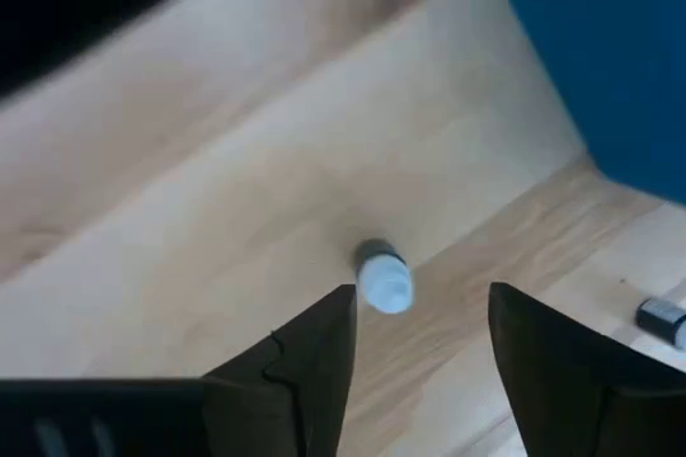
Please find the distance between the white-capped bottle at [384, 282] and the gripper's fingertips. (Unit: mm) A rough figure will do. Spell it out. Twenty-seven millimetres.
